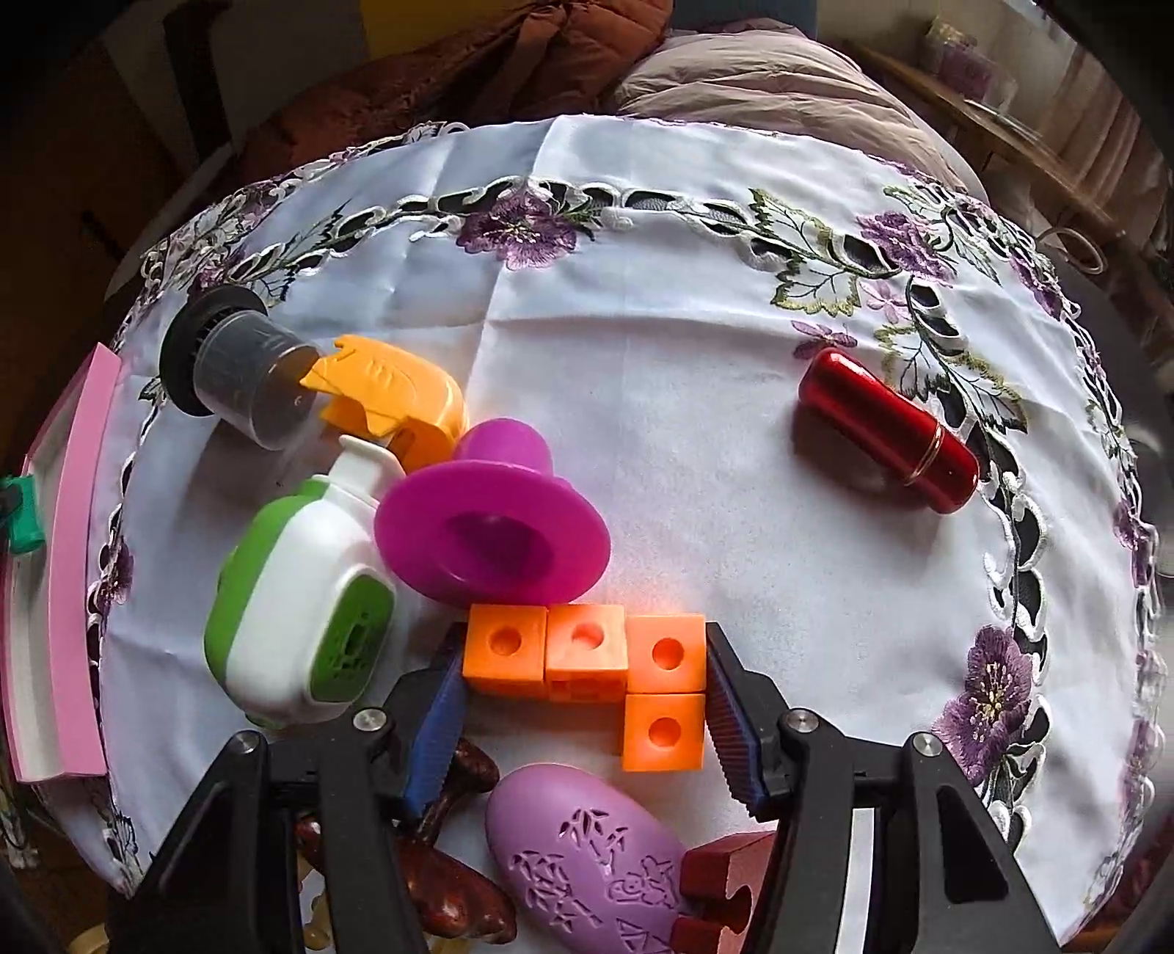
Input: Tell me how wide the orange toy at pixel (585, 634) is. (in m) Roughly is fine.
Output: 0.02 m or so.
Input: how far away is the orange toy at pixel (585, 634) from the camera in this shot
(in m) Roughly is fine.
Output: Estimated at 0.10 m.
